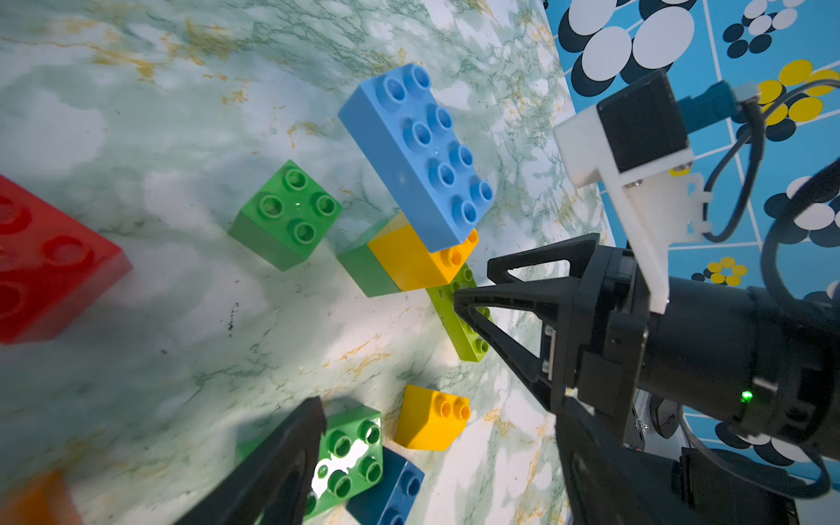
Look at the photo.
Prompt: To pick up the blue brick seen at (417,148), how wide is it across? Reply in plain English.
Response: It's about 3.6 cm across.

Prompt: What is the distance between the camera and the green brick seen at (364,274)? Reply in plain English.
Response: The camera is 17.0 cm from the green brick seen at (364,274).

Prompt: Distance of the green brick seen at (364,274) relative to the blue brick seen at (417,148)? Reply in plain English.
Response: Around 8.9 cm, point to point.

Prompt: Which lies at the greater depth: the blue brick seen at (417,148) or the yellow brick seen at (408,264)? Reply in plain English.
Response: The yellow brick is the farther one.

